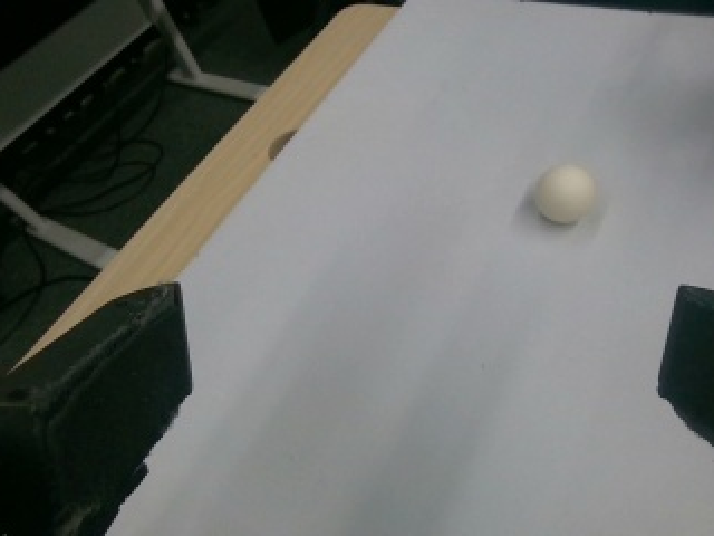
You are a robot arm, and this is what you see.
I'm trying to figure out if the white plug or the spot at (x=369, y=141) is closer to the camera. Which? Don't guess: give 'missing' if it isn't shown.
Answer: missing
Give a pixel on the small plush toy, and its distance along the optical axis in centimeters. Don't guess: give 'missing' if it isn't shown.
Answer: missing
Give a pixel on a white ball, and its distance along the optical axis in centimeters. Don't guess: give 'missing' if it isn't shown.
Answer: (x=565, y=193), 31.2 cm
